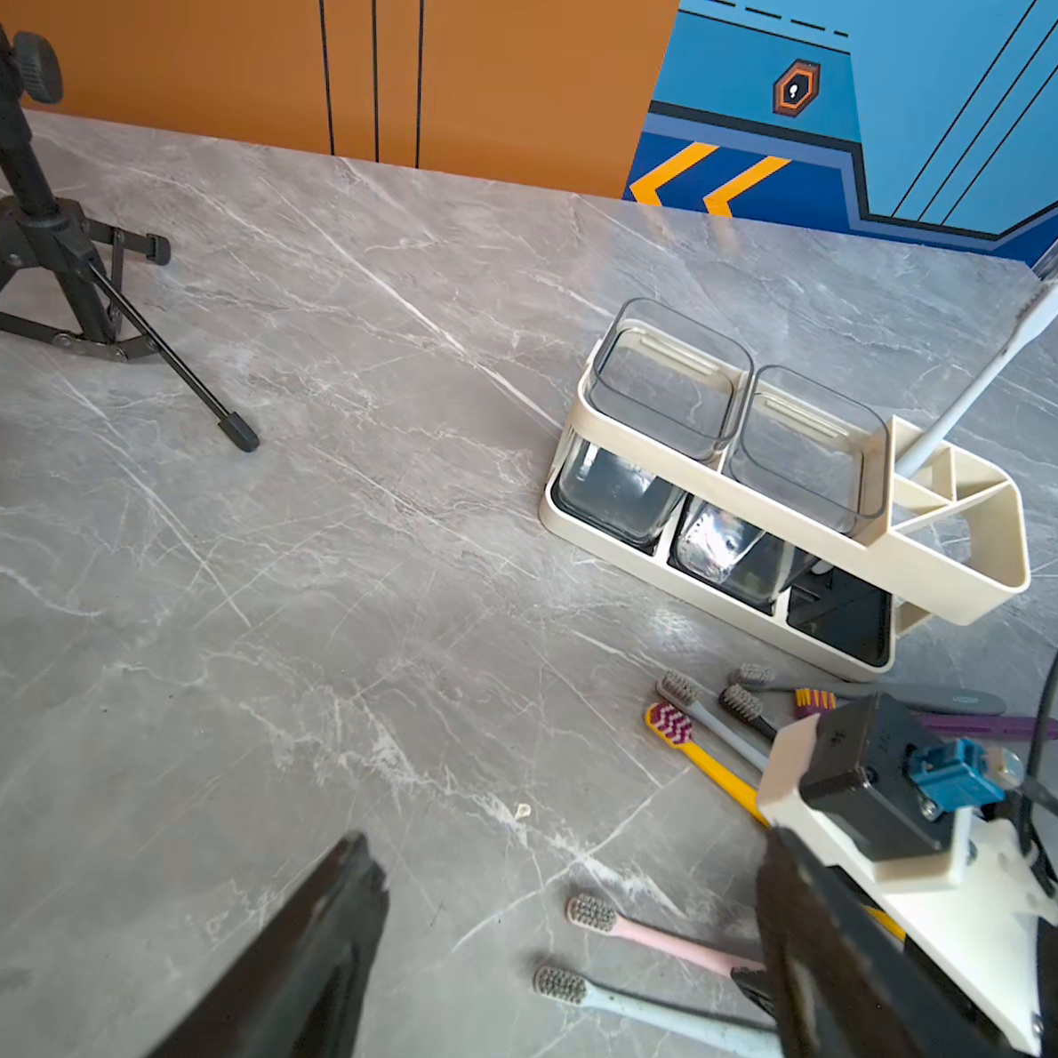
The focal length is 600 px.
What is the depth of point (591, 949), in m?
0.26
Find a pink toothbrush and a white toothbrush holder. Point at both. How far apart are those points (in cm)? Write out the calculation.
Pink toothbrush: pixel (660, 939), depth ≈ 26.4 cm
White toothbrush holder: pixel (938, 572), depth ≈ 27.6 cm
Offset in the image plane ≈ 19.9 cm
Depth offset = 27.6 − 26.4 = 1.2 cm
Straight-line distance = √(offset in the image plane² + depth offset²) = √(19.9² + 1.2²) = 19.9 cm
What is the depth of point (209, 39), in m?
0.45
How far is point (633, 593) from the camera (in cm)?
35.7
